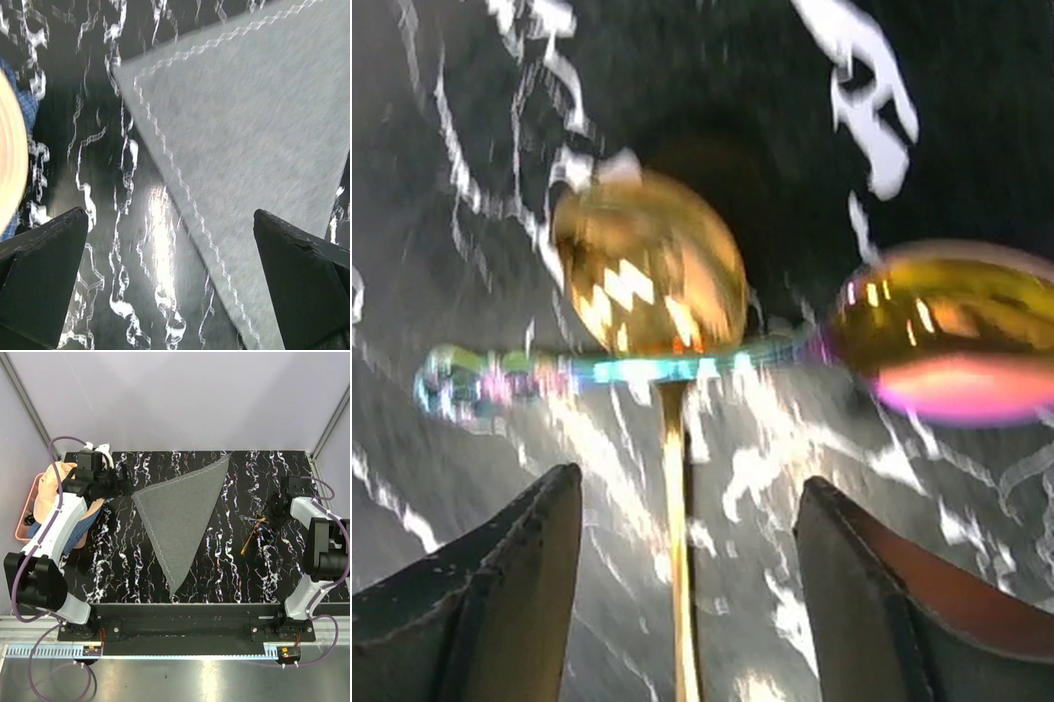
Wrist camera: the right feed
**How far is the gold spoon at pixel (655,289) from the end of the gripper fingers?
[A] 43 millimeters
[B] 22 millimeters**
A

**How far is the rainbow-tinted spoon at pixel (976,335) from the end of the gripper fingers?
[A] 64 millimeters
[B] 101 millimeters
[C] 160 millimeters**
A

